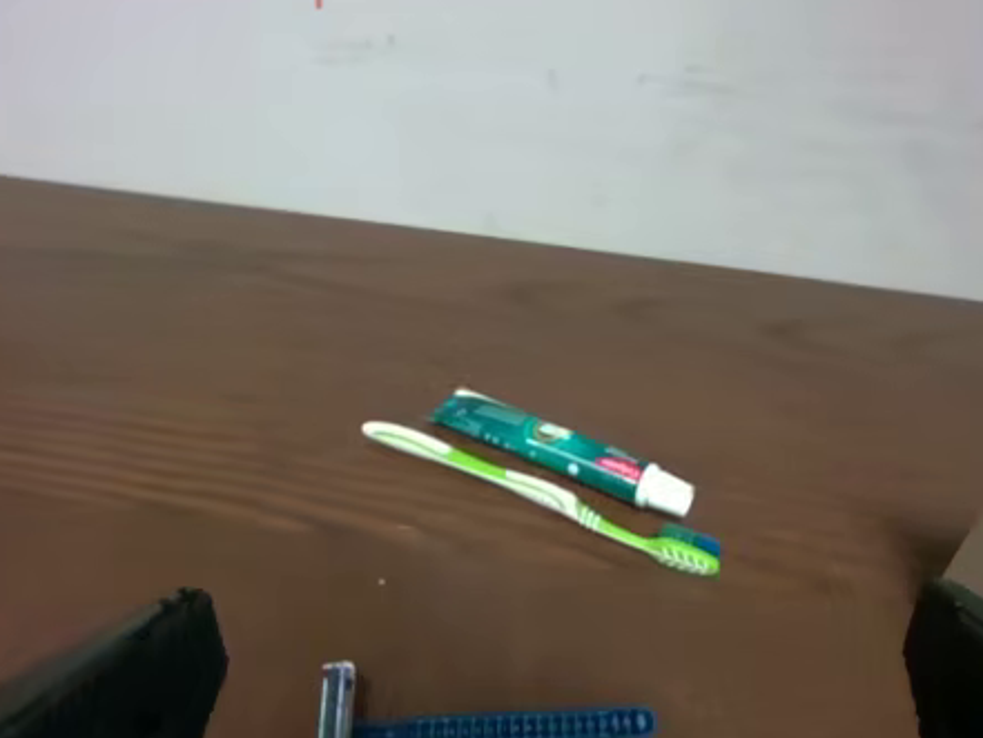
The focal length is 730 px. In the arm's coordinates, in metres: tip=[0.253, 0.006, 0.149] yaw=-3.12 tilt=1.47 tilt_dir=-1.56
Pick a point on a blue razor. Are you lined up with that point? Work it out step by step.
Blue razor: at (498, 727)
Where the gripper would land if lowered vertically: below the image
Gap right in the image: about 0.006 m
Gap up in the image: about 0.081 m
Image right, in the arm's axes = (cos(yaw), sin(yaw)) = (cos(-3.12), sin(-3.12)) = (-1.000, -0.022)
Image up, in the arm's axes = (-sin(yaw), cos(yaw)) = (0.022, -1.000)
Move = gap right * image right + gap up * image up = 0.006 * (-1.000, -0.022) + 0.081 * (0.022, -1.000) = (-0.004, -0.081) m
Target = tip + move = (0.253, 0.006) + (-0.004, -0.081) = (0.249, -0.075) m
Length of the move = sqrt((-0.004)^2 + (-0.081)^2) = 0.081 m
Lined up (within 0.02 m)? 0.081 >= 0.02, so no
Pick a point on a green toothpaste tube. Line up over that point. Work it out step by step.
Green toothpaste tube: at (553, 447)
Where the gripper would land if lowered vertically: below the image
Gap right in the image: about 0.023 m
Gap up in the image: about 0.223 m
Image right, in the arm's axes = (cos(yaw), sin(yaw)) = (cos(-3.12), sin(-3.12)) = (-1.000, -0.022)
Image up, in the arm's axes = (-sin(yaw), cos(yaw)) = (0.022, -1.000)
Move = gap right * image right + gap up * image up = 0.023 * (-1.000, -0.022) + 0.223 * (0.022, -1.000) = (-0.018, -0.224) m
Target = tip + move = (0.253, 0.006) + (-0.018, -0.224) = (0.235, -0.218) m
Length of the move = sqrt((-0.018)^2 + (-0.224)^2) = 0.225 m
Lined up to begin with (within 0.02 m)? 0.225 >= 0.02, so no
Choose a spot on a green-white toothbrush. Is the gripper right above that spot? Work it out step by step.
Green-white toothbrush: at (542, 493)
Where the gripper would land if lowered vertically: below the image
Gap right in the image: about 0.019 m
Gap up in the image: about 0.197 m
Image right, in the arm's axes = (cos(yaw), sin(yaw)) = (cos(-3.12), sin(-3.12)) = (-1.000, -0.022)
Image up, in the arm's axes = (-sin(yaw), cos(yaw)) = (0.022, -1.000)
Move = gap right * image right + gap up * image up = 0.019 * (-1.000, -0.022) + 0.197 * (0.022, -1.000) = (-0.015, -0.197) m
Target = tip + move = (0.253, 0.006) + (-0.015, -0.197) = (0.238, -0.191) m
Length of the move = sqrt((-0.015)^2 + (-0.197)^2) = 0.198 m
Lined up (within 0.02 m)? 0.198 >= 0.02, so no
